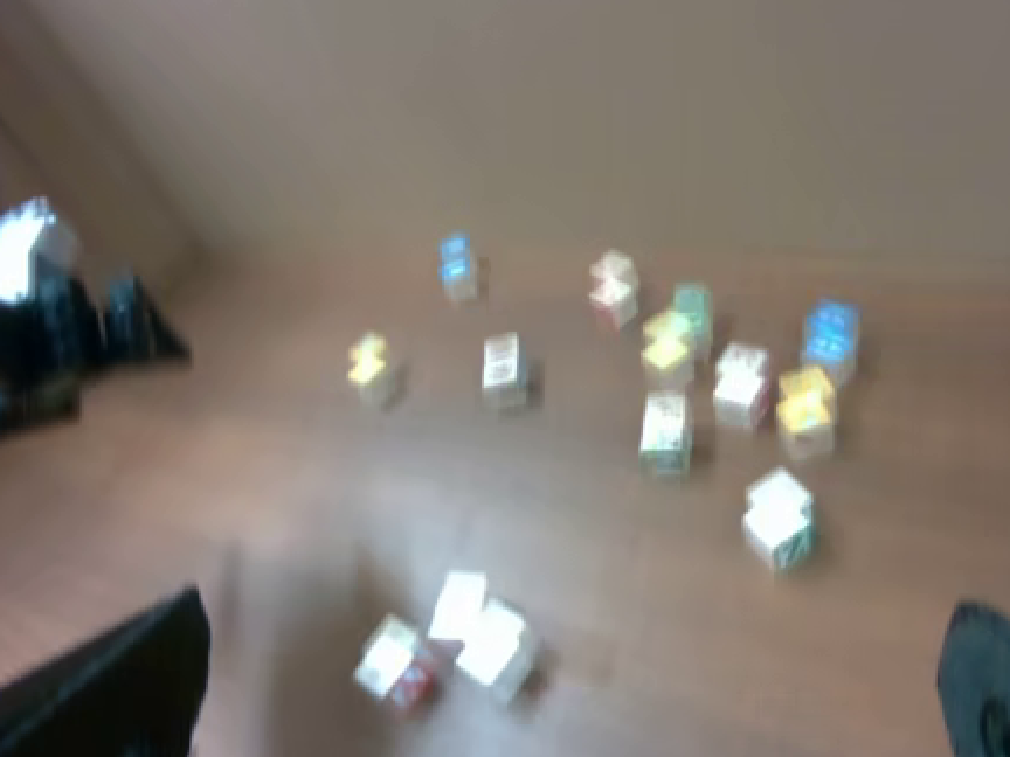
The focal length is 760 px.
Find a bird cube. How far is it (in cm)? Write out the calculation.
Position in the image: (398, 664)
Endpoints: (368, 642), (429, 693)
Size in pixels = √((429 − 368)² + (693 − 642)²) = 80 px
Real size ≈ 4.9 cm
Depth = focal length × real size ÷ size in pixels = 760 × 4.9 ÷ 80 = 46.6 cm
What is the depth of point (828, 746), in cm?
38.8
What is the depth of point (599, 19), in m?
0.59
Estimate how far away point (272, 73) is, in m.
0.76
